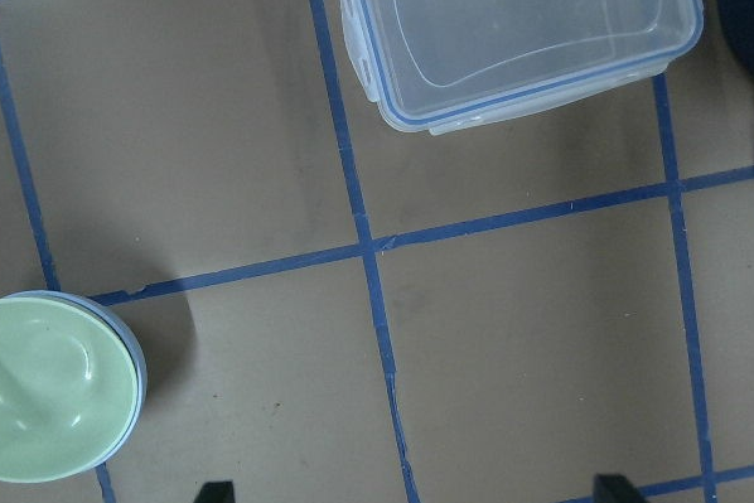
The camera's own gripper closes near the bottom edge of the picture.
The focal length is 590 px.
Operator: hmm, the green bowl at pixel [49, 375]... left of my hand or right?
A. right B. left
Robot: B. left
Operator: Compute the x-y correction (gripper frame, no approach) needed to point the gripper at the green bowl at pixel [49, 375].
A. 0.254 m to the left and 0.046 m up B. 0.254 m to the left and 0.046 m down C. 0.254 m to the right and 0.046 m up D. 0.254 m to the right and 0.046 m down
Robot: B. 0.254 m to the left and 0.046 m down
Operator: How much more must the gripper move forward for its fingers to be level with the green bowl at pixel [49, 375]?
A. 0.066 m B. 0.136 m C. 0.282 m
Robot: C. 0.282 m
